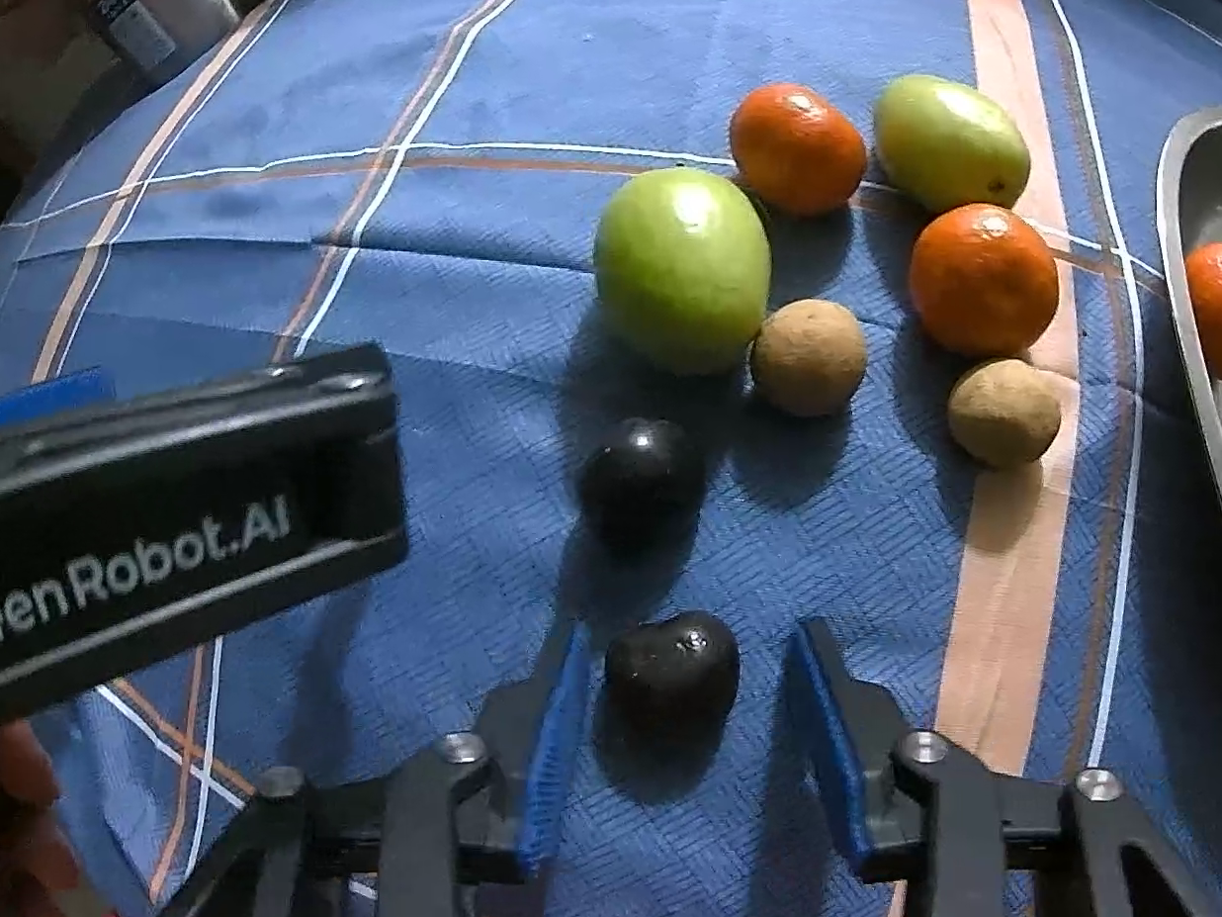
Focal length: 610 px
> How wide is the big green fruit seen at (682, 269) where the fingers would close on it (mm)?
~37 millimeters
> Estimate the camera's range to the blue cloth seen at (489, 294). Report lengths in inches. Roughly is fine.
~6 inches
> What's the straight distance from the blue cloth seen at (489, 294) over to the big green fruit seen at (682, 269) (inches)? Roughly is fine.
~3 inches
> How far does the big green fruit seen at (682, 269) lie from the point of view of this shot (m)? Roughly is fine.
~0.11 meters
